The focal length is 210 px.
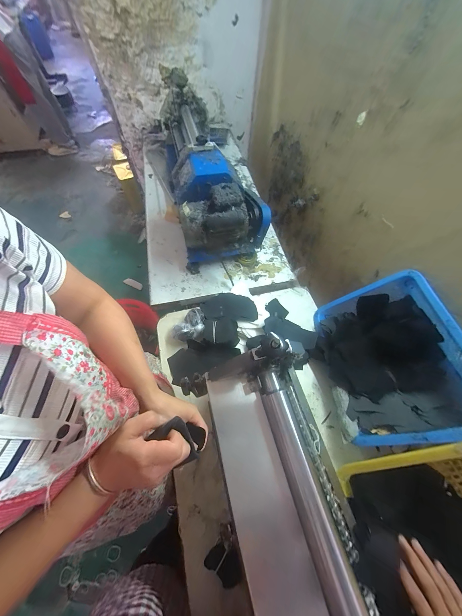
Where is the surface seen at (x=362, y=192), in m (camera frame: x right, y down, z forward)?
(0.438, -0.385, 0.707)

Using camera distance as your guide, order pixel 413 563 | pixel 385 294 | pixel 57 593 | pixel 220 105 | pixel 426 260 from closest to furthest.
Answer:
pixel 413 563, pixel 426 260, pixel 385 294, pixel 57 593, pixel 220 105

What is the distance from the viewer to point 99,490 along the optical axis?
253 mm

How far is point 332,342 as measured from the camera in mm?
606

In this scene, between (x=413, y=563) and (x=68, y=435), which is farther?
(x=413, y=563)

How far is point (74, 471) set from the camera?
10.11 inches

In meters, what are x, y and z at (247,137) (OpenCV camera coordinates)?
(0.107, -1.107, 1.385)

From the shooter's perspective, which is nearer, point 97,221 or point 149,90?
point 149,90

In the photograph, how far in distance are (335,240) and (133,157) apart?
1321mm

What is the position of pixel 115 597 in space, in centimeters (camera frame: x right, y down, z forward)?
(-23.9, 60.1, 44.3)

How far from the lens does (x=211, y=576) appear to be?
0.426 meters

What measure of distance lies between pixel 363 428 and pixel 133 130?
1725 millimetres

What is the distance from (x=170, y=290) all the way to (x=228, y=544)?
24.69 inches

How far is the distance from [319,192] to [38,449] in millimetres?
1050

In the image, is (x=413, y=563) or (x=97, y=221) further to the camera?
(x=97, y=221)

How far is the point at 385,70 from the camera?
518 mm

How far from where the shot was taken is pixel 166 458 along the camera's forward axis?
0.822 ft

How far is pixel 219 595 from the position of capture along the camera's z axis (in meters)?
0.409

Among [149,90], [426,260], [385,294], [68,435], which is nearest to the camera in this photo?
[68,435]

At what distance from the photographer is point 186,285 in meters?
0.743

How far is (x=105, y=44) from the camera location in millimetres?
960

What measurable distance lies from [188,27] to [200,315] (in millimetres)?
1402

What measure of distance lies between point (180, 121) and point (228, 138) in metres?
0.305
